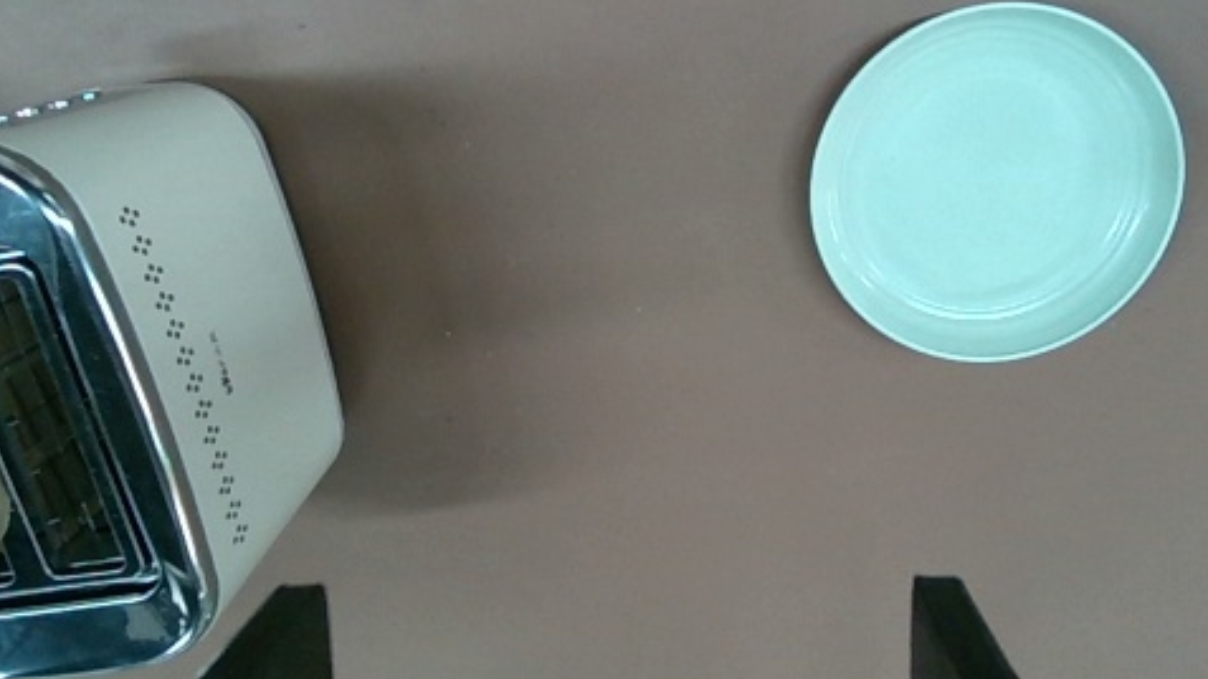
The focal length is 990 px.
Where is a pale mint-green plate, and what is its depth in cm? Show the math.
Pixel: (999, 181)
Endpoints: (811, 182), (1183, 182)
Span in pixels = 1183 - 811 = 372 px
Real span ≈ 19.9 cm
Distance = focal length · real span / span in pixels = 990 · 19.9 / 372 = 53.0 cm
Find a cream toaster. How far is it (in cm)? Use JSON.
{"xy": [176, 348], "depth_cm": 42.7}
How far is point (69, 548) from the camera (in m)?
0.435
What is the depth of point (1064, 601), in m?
0.624
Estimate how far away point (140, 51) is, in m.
0.541
